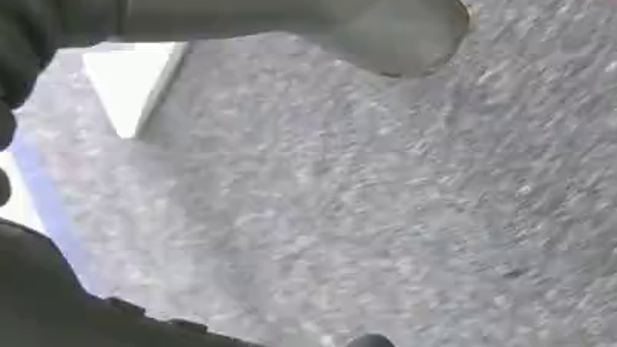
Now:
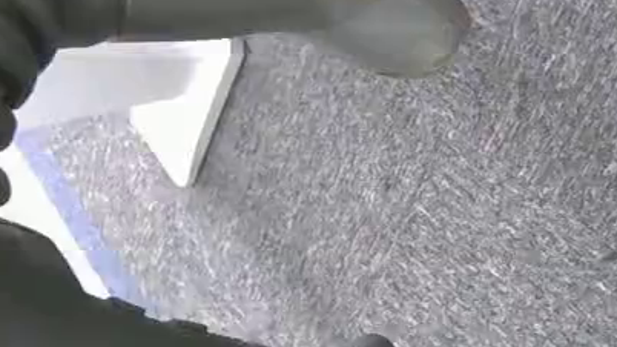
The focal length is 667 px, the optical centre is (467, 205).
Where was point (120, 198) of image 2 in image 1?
[65, 140]
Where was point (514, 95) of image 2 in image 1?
[448, 103]
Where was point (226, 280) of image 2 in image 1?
[156, 237]
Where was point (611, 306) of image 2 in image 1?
[506, 320]
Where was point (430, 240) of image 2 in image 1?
[351, 230]
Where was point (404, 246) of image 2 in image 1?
[326, 232]
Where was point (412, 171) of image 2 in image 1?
[343, 160]
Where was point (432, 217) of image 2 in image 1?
[355, 208]
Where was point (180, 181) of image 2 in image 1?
[124, 133]
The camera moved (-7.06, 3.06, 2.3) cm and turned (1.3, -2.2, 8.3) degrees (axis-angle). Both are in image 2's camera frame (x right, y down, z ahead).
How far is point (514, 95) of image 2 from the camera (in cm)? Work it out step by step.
In image 1: (448, 103)
Lens distortion: small
With the camera's turn undone = (448, 103) rotated by (-1.3, 2.2, -8.3) degrees = (460, 120)
Shift in x = 460 - 514 = -54 px
Pixels from centre = 460 - 467 = -7 px
Depth = (focal length * move right - pixels from centre * move ahead) / shift = (667 * (-7.06) - (-7) * 2.3) / (-54) = (-4709.02 - (-16.1)) / (-54) = -4692.92 / (-54) = 86.9 cm
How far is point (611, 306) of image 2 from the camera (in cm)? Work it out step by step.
In image 1: (506, 320)
Lens distortion: small
With the camera's turn undone = (506, 320) rotated by (-1.3, 2.2, -8.3) degrees = (549, 327)
Shift in x = 549 - 611 = -62 px
Pixels from centre = 549 - 467 = 82 px
Depth = (focal length * move right - pixels from centre * move ahead) / shift = (667 * (-7.06) - 82 * 2.3) / (-62) = (-4709.02 - 188.6) / (-62) = -4897.62 / (-62) = 79.0 cm
